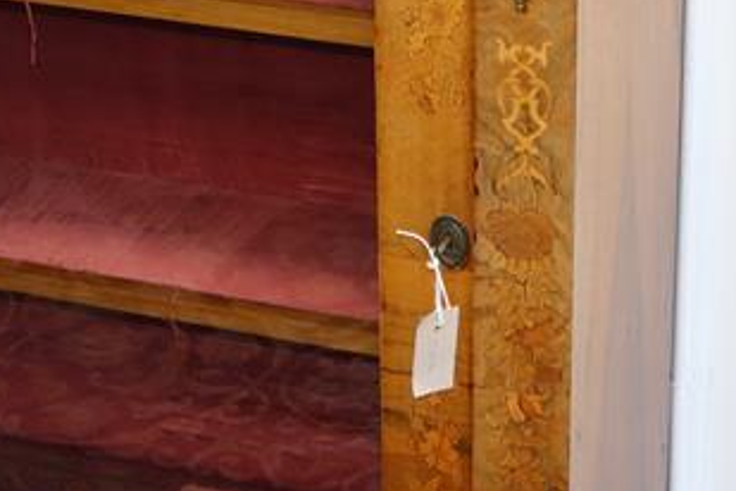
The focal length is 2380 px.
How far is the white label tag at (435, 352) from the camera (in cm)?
151.7
